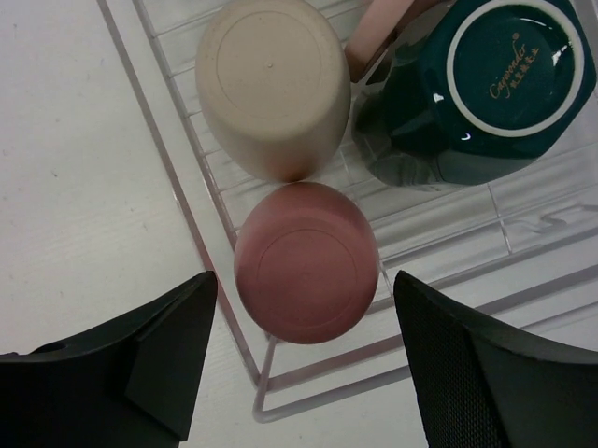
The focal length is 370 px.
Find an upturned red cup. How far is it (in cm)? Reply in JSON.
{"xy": [306, 261], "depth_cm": 13.4}
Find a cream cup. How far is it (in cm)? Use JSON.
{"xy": [273, 86], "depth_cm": 12.9}
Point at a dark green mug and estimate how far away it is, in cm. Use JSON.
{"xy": [481, 79], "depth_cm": 12.2}
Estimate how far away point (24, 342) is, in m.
0.293
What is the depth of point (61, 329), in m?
0.292
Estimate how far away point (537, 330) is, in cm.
29.6
